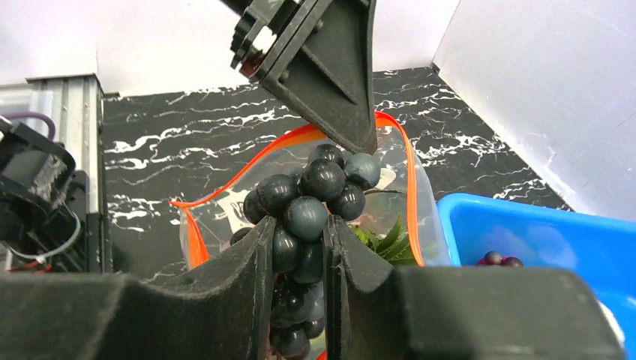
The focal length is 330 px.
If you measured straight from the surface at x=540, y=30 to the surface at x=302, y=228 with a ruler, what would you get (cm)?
around 67.5 cm

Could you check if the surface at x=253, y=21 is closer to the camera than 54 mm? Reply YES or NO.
NO

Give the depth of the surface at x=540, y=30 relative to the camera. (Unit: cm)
around 58.0 cm

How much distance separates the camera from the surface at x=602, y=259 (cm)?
around 40.8 cm

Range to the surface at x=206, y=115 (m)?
around 0.552 m

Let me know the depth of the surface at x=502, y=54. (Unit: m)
around 0.649 m

